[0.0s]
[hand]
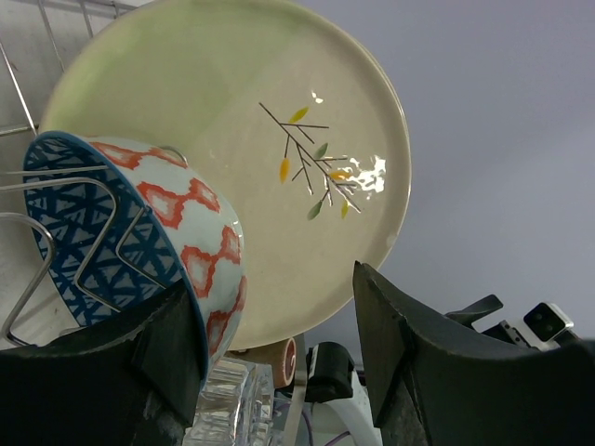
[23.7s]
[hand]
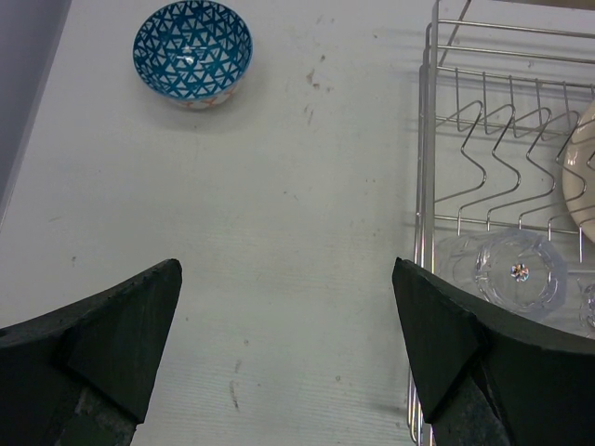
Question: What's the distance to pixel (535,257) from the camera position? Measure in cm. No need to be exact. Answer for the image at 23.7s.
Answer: ~25 cm

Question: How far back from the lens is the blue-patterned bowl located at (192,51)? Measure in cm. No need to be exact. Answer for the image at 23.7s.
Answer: ~40 cm

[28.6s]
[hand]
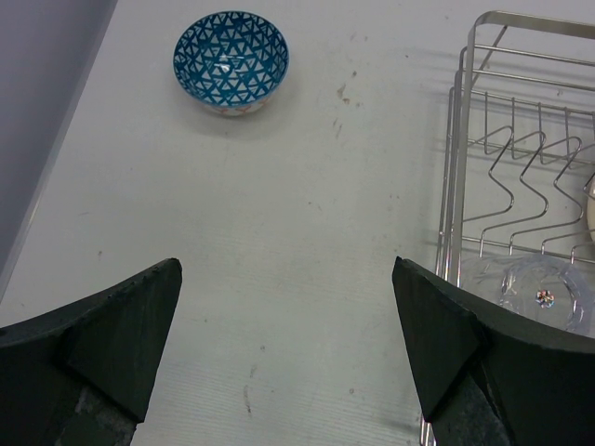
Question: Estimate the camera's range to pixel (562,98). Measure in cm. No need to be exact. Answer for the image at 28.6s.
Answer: ~42 cm

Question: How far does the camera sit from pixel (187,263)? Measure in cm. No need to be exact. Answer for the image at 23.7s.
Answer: ~36 cm

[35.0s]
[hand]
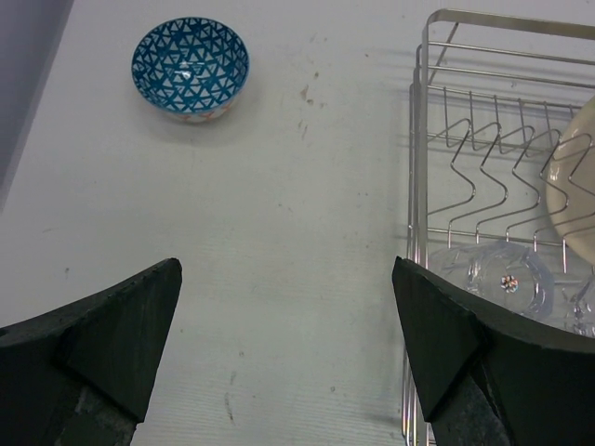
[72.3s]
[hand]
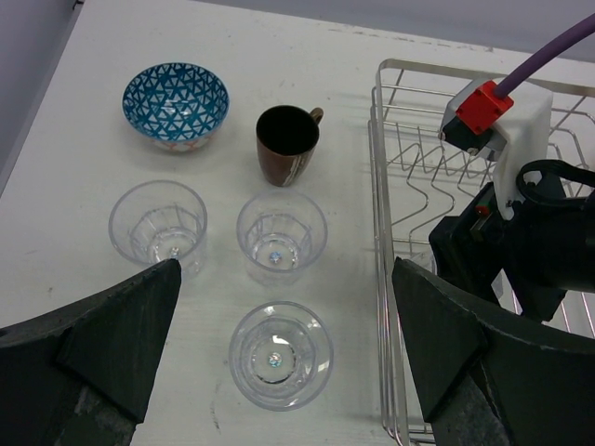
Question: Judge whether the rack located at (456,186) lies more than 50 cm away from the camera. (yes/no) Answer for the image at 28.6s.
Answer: no

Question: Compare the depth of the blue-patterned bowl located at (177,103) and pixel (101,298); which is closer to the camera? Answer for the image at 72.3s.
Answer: pixel (101,298)

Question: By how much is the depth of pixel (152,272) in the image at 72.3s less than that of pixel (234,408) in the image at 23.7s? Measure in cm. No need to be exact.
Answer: 21 cm

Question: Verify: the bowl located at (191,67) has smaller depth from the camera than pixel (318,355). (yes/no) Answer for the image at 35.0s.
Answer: no

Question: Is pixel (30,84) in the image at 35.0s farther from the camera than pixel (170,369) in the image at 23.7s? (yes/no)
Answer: yes

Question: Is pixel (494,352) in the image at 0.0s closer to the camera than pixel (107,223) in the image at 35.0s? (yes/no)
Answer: yes

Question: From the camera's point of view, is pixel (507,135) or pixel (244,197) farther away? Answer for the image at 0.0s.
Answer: pixel (507,135)

